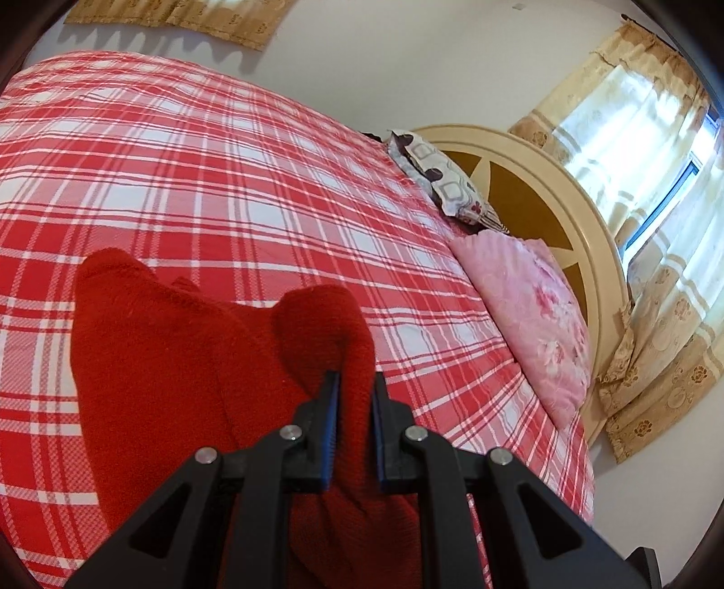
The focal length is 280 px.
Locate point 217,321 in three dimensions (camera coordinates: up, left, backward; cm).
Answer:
(-0.8, 8.9, -16.5)

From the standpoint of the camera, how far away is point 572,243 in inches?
30.73

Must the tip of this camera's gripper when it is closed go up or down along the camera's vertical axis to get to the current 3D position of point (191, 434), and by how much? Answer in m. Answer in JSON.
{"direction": "down", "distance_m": 0.034}

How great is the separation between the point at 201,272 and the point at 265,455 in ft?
0.594

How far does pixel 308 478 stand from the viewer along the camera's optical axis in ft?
0.209

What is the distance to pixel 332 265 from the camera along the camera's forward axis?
0.319 metres

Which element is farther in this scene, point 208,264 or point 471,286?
point 471,286

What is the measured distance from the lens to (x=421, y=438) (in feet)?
0.247

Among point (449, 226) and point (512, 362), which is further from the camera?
point (449, 226)

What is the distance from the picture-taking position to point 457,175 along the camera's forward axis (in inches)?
34.55

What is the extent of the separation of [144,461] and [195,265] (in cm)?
15.8

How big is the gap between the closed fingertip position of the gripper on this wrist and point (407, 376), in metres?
0.174

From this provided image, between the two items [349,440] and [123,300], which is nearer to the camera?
[349,440]

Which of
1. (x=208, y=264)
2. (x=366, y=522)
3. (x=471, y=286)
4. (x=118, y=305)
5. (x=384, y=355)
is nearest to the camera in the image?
(x=366, y=522)

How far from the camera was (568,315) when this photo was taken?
0.592 m

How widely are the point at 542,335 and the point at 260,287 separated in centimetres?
61.2

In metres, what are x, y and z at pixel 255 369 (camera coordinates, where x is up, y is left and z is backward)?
(-0.035, 0.057, -0.152)

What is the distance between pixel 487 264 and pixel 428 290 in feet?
0.996

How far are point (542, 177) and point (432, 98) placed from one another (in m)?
0.917

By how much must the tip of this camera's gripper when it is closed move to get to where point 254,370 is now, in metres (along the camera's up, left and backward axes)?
(-0.001, 0.058, -0.021)

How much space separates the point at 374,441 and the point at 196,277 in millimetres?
186

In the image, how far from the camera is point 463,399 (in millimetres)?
326

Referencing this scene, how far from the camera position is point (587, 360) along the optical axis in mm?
564

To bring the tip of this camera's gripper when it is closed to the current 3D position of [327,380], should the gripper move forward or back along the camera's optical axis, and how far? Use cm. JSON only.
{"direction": "back", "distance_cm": 2.2}

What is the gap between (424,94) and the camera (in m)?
1.327

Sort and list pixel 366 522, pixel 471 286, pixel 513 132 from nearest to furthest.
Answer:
1. pixel 366 522
2. pixel 471 286
3. pixel 513 132

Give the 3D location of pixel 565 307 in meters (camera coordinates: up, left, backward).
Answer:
(0.005, -0.589, -0.608)
